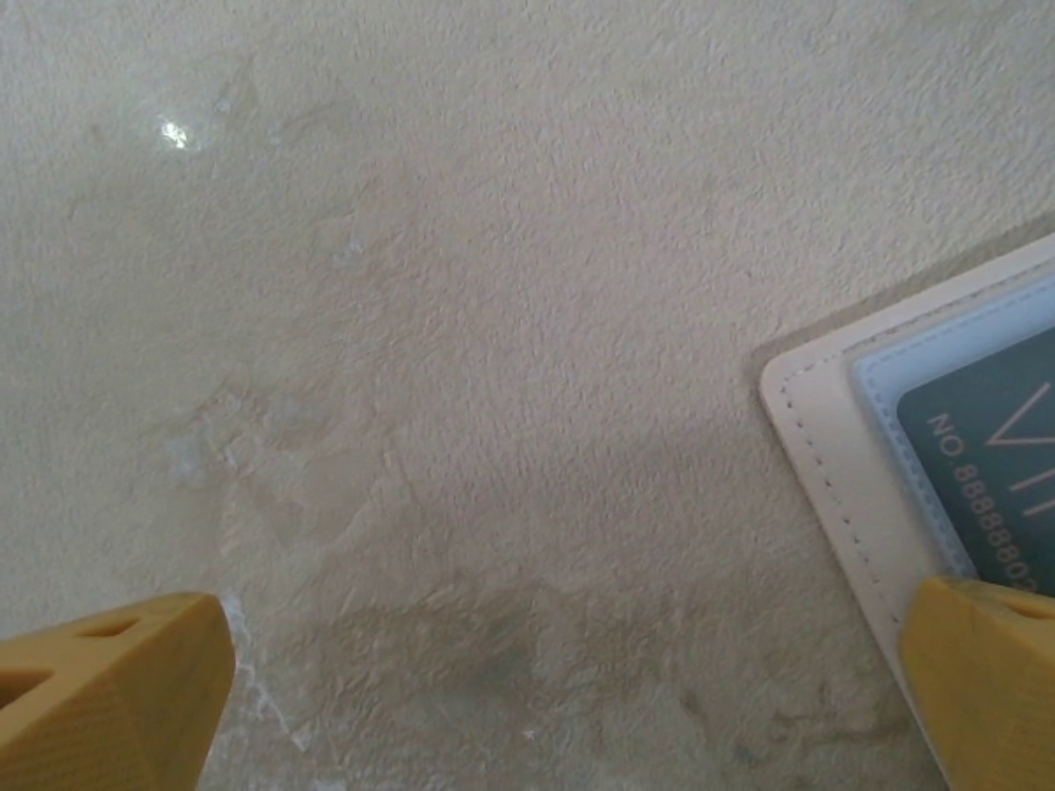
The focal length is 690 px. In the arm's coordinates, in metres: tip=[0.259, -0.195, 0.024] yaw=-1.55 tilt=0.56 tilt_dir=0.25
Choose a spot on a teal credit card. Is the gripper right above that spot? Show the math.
Teal credit card: at (1017, 431)
Where the gripper would land: (571, 596)
Error right in the image: about 0.062 m
Error up in the image: about 0.026 m
Image right, in the arm's axes = (cos(yaw), sin(yaw)) = (cos(-1.55), sin(-1.55)) = (0.021, -1.000)
Image up, in the arm's axes = (-sin(yaw), cos(yaw)) = (1.000, 0.021)
Move = error right * image right + error up * image up = 0.062 * (0.021, -1.000) + 0.026 * (1.000, 0.021) = (0.027, -0.061) m
Target = tip + move = (0.259, -0.195) + (0.027, -0.061) = (0.286, -0.256) m
Length of the move = sqrt(0.027^2 + (-0.061)^2) = 0.067 m
Lined up (within 0.02 m)? 0.067 >= 0.02, so no
